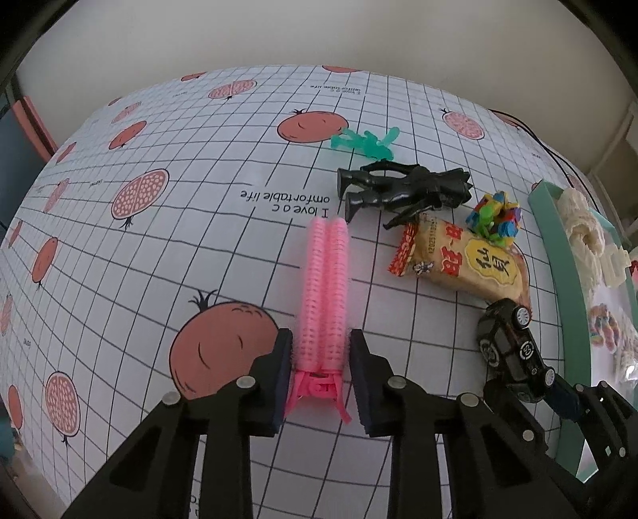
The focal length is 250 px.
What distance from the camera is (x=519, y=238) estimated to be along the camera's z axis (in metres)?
0.16

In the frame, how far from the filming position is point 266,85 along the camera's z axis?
10.17 inches

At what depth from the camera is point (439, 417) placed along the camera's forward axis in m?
0.06

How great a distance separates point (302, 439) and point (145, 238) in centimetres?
17.7

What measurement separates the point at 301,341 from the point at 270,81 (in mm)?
350

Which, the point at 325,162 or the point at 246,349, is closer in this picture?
the point at 246,349

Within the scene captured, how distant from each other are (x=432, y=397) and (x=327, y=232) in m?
0.10

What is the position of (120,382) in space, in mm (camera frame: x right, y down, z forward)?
(-131, 71, 112)

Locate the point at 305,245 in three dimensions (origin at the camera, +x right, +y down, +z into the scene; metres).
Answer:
(-0.008, -0.019, 0.152)

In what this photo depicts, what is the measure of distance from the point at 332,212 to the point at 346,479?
16.4 centimetres

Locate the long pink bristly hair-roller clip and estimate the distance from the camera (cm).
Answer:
(329, 296), 11.4 cm

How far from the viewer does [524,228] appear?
0.16 meters

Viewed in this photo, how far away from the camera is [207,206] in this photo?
0.546ft

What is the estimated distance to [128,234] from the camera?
0.521ft

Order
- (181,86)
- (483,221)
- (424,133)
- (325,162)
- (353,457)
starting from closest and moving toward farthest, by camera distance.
(353,457), (483,221), (325,162), (424,133), (181,86)

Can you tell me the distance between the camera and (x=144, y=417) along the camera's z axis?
0.342ft

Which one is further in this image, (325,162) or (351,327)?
(325,162)

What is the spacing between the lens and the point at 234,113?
0.23m
